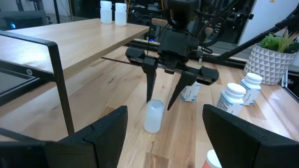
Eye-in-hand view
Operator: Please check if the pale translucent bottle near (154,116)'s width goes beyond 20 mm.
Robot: Yep
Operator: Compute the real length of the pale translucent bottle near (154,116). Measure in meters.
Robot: It's about 0.07 m long.
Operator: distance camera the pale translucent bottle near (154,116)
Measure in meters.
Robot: 0.29 m or so.
